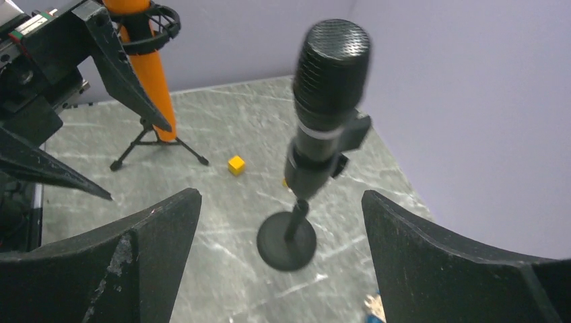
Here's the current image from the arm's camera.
[request] In the camera's view, shifting the gripper which way, right or left, would widen the sideways gap to the small yellow cube located at (236, 164)?
[reply] Right
[request] Moving a pointer leftward across the image, is the microphone located at (330, 77) reached after the small yellow cube located at (236, 164)?
[reply] No
[request] Leaving out the nearer of the small yellow cube located at (236, 164) and the microphone located at (330, 77) to the camera, is the small yellow cube located at (236, 164) the one left?
[reply] Yes
